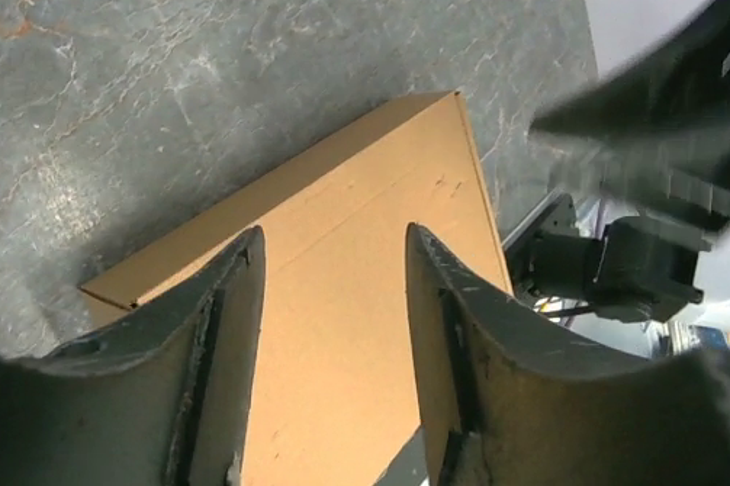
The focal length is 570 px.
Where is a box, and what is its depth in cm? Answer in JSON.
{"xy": [334, 396], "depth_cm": 31.1}
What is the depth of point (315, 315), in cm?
30.2
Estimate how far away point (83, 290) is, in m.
0.275
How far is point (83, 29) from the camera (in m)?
0.279
